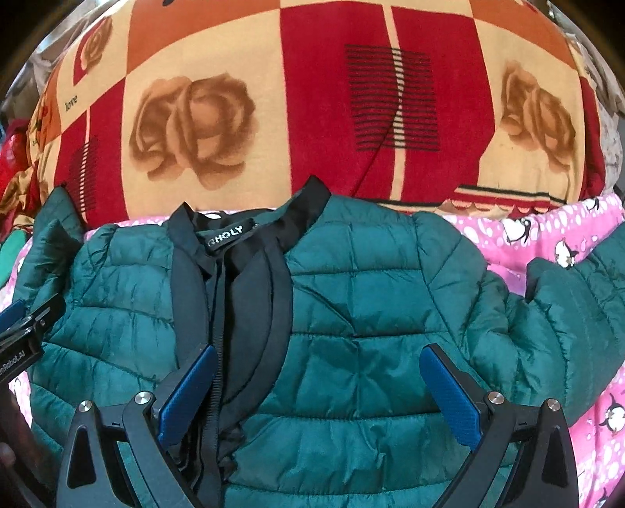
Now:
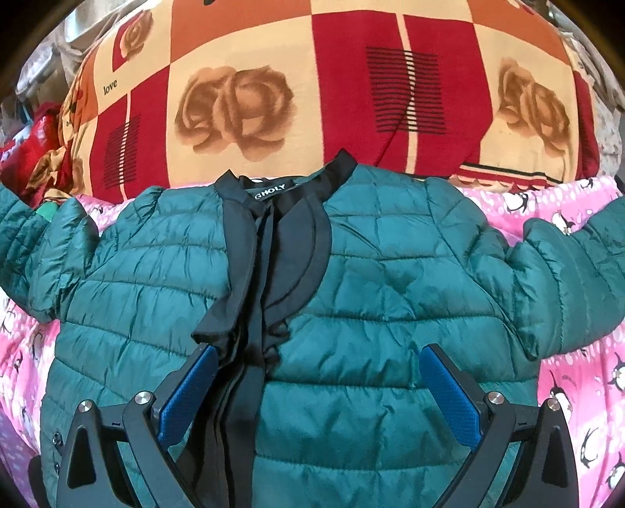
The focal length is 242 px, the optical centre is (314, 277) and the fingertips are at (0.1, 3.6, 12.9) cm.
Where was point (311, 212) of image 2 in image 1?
[269, 272]
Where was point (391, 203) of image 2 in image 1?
[370, 253]
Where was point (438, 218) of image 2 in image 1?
[430, 274]
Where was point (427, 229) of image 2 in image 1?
[415, 291]
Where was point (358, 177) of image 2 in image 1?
[330, 215]
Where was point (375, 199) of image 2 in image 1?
[350, 248]
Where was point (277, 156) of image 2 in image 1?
[237, 183]
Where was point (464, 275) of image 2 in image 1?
[459, 358]
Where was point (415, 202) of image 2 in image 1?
[401, 251]
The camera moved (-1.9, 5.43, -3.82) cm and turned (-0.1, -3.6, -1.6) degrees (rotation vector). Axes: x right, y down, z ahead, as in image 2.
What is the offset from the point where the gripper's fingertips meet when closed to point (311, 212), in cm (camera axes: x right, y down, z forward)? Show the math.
In image 1: (269, 272)
Lens distortion: small
Corrected for the turn = (269, 272) rotated by (0.1, 3.6, 1.6) degrees = (285, 271)
Disparity in y = 271 − 212 = 59 px
Pixels from centre = 271 − 277 = -6 px
Depth = (focal length × move down − pixels from centre × move ahead) / disparity = (242 × 5.43 − (-6) × (-3.82)) / 59 = (1314.06 − 22.92) / 59 = 1291.14 / 59 = 21.9 cm
Right of the camera = (x − centre x) × depth / focal length = (311 − 314) × 21.9 / 242 = -0.3 cm
Down from the camera = (y − centre y) × depth / focal length = (212 − 277) × 21.9 / 242 = -5.9 cm
Offset = (right, down, depth) − fingertips = (-0.3, -5.9, 21.9) − (0.1, 3.6, 12.9) = (-0.4, -9.5, 9.0) cm
Between the fingers? no
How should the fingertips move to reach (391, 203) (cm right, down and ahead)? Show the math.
In image 1: (370, 253)
Lens distortion: too large to triangulate
Depth ≈ 21.9 cm
Right of the camera ≈ 7.5 cm
Down from the camera ≈ -7.1 cm
Offset = (right, down, depth) − fingertips = (7.5, -7.1, 21.9) − (0.1, 3.6, 12.9) = (7.4, -10.7, 9.0) cm
Between the fingers? no
